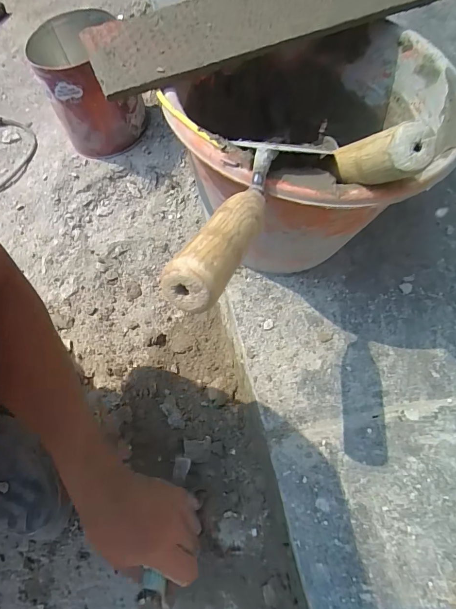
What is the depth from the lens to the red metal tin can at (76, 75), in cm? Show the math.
Edge pixels: (62, 13), (111, 156)
Physical span across the view: about 25.0 cm
Span in the image = sqrt((111 - 62)^2 + (156 - 13)^2) = 151 px
Focal length: about 370 px
Depth = focal length * physical span / span in the image = 370 * 25.0 / 151 = 61.3 cm
